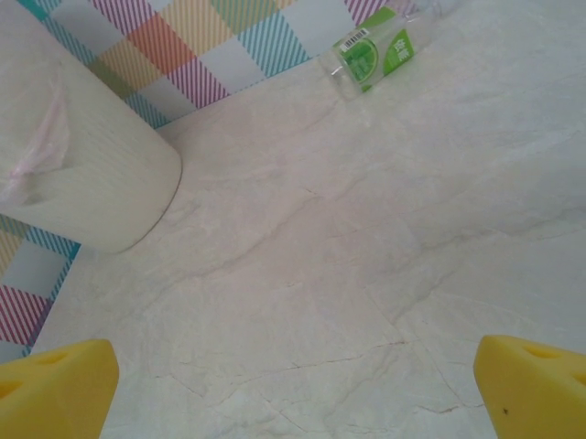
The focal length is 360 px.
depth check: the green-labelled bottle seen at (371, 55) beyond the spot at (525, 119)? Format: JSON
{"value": true}
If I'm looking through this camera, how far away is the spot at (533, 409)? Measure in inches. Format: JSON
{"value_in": 2.9}
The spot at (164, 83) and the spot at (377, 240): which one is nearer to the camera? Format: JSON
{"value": "spot at (377, 240)"}
